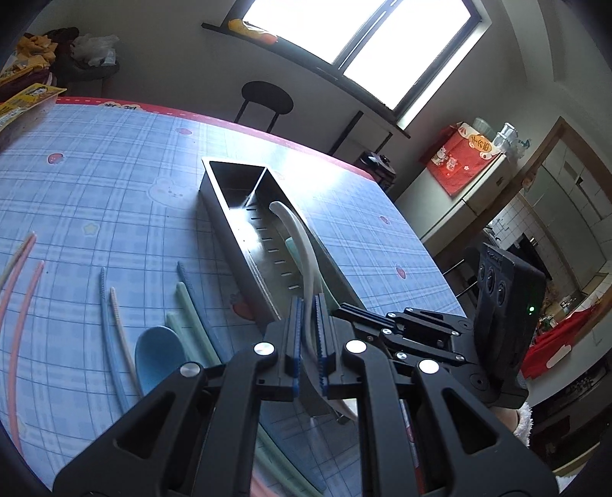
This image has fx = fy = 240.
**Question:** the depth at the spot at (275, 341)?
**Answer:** 0.085m

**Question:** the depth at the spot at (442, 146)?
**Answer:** 1.537m

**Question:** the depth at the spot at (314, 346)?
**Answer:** 0.108m

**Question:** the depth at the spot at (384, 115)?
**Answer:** 1.352m

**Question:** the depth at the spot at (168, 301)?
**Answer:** 0.159m

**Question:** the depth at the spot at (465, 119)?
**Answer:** 1.498m

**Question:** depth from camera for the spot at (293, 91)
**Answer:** 1.048m

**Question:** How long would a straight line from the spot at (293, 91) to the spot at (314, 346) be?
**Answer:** 1.276m

